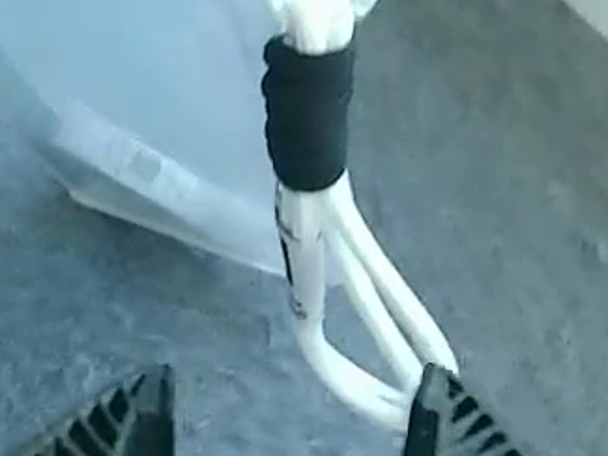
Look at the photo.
[request] By how much does the camera's distance to the spot at 483,103 exceed its distance to the spot at 77,305? Measure in cm. Round it.
[reply] 13
[request] Find the depth of the spot at 274,303. Measure in cm. Round it.
[reply] 35
[request] The spot at 425,172 is how far from the camera? Measure in cm. Round it.
[reply] 41
[request] For this image, determine the depth of the spot at 229,335. Measure in cm. Round it.
[reply] 33
